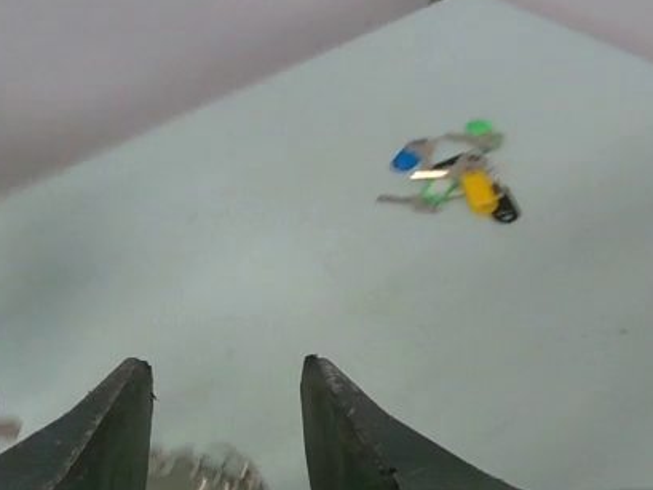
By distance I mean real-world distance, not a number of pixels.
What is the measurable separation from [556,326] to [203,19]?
52.8 cm

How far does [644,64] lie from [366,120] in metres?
0.27

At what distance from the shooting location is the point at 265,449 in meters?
0.45

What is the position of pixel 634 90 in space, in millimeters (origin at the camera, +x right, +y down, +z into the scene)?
(284, -143, 699)

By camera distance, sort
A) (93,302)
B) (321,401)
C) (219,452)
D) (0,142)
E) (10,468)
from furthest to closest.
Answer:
(0,142) → (93,302) → (219,452) → (321,401) → (10,468)

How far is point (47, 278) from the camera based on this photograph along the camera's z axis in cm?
59.9

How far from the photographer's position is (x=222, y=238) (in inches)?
24.05

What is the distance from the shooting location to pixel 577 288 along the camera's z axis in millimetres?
528

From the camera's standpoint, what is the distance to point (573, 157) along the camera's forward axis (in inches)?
25.15

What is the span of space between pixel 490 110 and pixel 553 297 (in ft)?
0.81

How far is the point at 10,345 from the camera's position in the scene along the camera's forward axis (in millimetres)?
544

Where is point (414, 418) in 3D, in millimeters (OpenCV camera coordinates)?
(56, 115, 458)

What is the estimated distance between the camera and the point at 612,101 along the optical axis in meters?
0.69

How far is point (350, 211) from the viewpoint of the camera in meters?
0.62

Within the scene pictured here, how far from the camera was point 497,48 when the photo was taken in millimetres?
787

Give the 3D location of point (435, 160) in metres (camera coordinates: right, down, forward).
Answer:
(0.096, -0.076, 0.654)

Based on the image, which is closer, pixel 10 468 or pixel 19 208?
pixel 10 468

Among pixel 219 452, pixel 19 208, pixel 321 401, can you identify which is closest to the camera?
pixel 321 401

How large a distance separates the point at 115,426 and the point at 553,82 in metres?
0.70

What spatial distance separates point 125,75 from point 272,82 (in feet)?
0.55

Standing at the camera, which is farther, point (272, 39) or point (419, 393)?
point (272, 39)

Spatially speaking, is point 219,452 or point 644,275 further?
point 644,275

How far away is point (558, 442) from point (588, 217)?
21.2 cm
